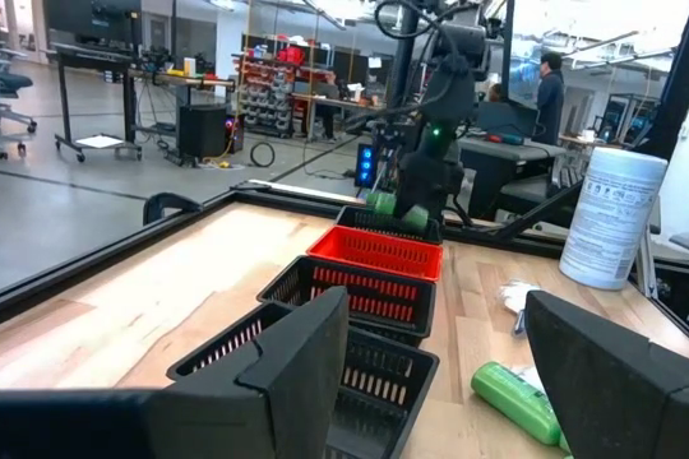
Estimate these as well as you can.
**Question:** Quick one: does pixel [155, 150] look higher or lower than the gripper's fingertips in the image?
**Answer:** Higher

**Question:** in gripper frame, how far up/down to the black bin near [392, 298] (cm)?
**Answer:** 15.8 cm down

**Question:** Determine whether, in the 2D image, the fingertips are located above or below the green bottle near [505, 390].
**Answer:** Above

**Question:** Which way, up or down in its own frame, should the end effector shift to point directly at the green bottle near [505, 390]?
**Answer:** Down

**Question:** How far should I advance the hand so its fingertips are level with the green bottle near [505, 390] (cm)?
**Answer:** ~16.7 cm

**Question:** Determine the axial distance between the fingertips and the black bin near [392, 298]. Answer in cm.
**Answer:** ~29.0 cm

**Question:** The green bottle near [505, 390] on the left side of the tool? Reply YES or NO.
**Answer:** NO

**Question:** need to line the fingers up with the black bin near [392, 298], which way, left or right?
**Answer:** Left

